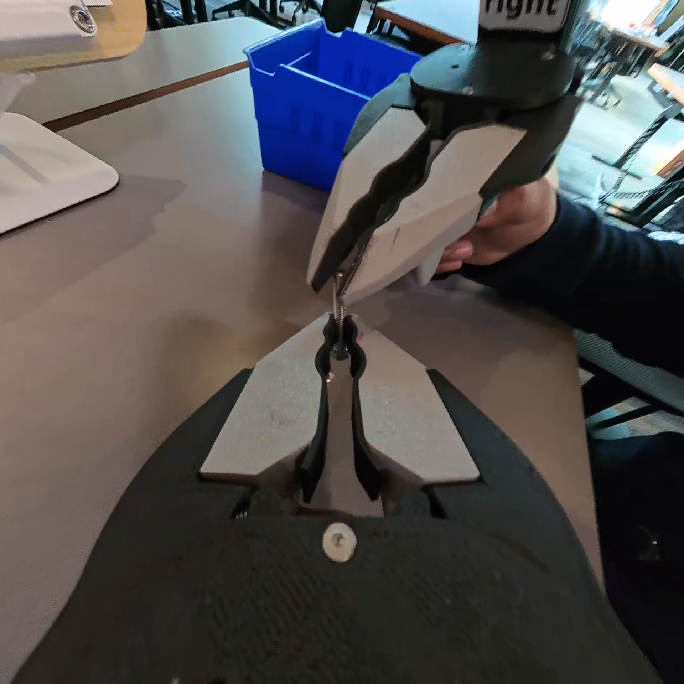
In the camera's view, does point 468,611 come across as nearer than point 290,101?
Yes

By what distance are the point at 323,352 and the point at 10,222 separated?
0.969ft

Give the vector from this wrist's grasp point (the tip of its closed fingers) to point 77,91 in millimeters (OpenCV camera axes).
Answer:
(-321, -290, 197)

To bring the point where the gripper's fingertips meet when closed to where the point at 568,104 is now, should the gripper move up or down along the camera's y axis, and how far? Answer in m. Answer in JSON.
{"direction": "up", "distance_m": 0.084}

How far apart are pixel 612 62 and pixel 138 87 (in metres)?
6.698

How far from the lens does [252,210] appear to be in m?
0.299

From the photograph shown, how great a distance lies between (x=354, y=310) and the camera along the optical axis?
25.6cm

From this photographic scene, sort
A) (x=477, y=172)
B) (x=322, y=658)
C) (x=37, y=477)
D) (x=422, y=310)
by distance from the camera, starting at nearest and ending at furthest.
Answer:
(x=322, y=658) → (x=477, y=172) → (x=37, y=477) → (x=422, y=310)

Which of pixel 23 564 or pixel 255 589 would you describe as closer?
pixel 255 589

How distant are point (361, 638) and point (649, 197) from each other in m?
3.497

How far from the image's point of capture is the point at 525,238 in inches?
8.35

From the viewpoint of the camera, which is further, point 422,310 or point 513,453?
point 422,310

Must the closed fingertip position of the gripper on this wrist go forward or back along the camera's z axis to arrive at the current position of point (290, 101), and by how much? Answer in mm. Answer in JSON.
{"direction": "forward", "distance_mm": 121}

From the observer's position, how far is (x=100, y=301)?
0.208 meters

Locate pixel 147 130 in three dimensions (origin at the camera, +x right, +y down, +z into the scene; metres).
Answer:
(-0.227, -0.247, 0.336)

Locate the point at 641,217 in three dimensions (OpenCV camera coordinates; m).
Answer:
(2.400, -0.997, 2.298)

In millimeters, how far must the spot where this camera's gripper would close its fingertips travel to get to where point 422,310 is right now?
143

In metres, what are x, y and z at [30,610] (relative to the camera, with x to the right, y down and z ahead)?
(-0.134, 0.116, 0.123)

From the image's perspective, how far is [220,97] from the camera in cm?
41.9

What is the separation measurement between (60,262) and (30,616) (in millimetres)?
218

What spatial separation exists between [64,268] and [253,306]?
5.55 inches

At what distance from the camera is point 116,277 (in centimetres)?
22.2

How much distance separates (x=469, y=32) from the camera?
4.521 feet

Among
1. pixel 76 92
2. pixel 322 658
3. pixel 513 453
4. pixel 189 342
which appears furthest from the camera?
pixel 76 92

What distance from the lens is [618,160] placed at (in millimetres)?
2901

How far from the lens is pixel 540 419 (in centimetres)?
23.4

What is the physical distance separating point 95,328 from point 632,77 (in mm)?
7630
